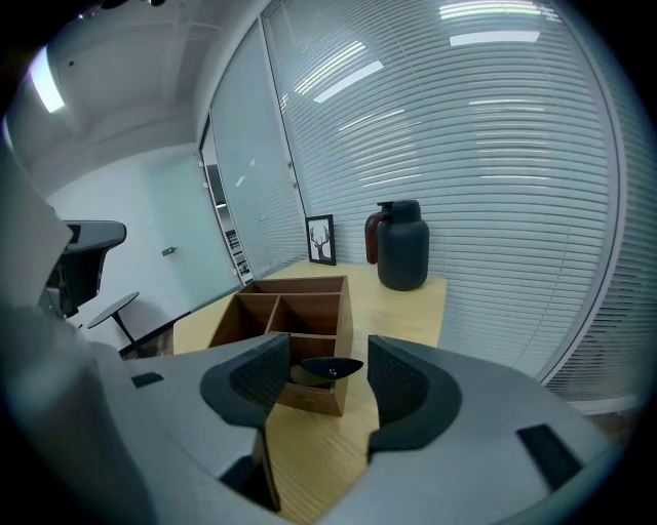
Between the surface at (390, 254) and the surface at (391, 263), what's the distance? They're about 2.1 centimetres apart.
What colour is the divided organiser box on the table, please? The divided organiser box is brown.
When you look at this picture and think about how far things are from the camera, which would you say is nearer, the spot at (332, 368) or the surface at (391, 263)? The spot at (332, 368) is closest.
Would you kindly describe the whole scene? A gripper with two dark fingers reaches over a light wooden table in a bright indoor room. On the table are a box with compartments, a jug with a handle and a small framed picture of a deer. Behind them are large glass panels with horizontal blinds, and a small round table stands off to the left.
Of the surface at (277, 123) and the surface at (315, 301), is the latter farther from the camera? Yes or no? No.
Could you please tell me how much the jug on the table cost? The photo can't show its price.
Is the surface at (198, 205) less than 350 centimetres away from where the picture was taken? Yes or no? Yes.
